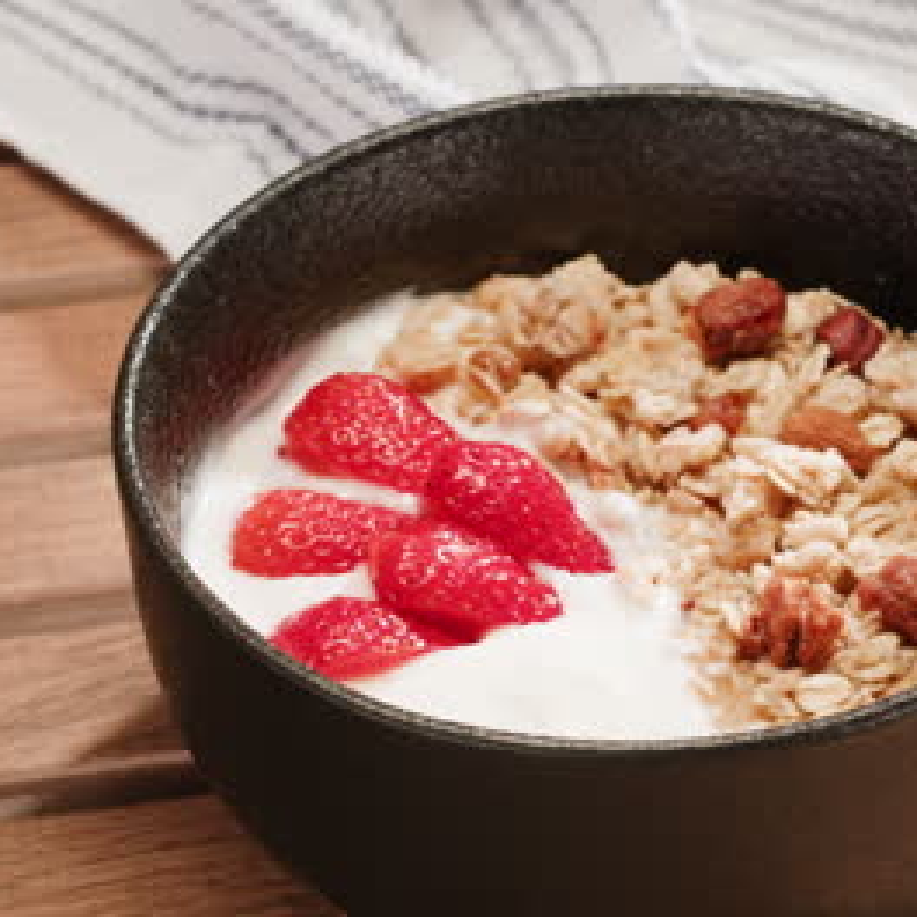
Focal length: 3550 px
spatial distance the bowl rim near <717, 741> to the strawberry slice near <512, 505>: 7.3 centimetres
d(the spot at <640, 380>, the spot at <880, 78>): 13.2 centimetres
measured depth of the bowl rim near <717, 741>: 42.8 centimetres
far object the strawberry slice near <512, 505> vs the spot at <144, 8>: The spot at <144, 8>
